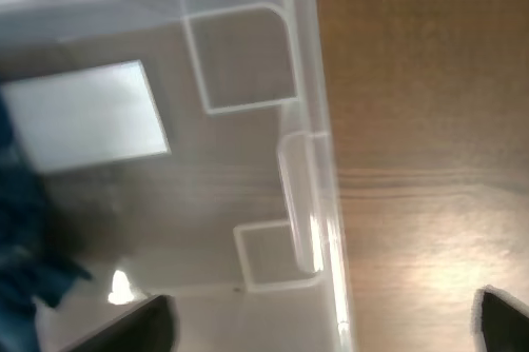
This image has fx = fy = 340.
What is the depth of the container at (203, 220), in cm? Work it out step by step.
Physical size ≈ 25.5 cm
Edges: (52, 202), (334, 171)
Apparent size = sqrt((334 - 52)^2 + (202 - 171)^2) = 284 px
Depth = focal length * physical size / apparent size = 340 * 25.5 / 284 = 30.5 cm
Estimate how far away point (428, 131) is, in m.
0.279
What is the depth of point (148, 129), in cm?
28.1
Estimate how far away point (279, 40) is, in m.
0.256
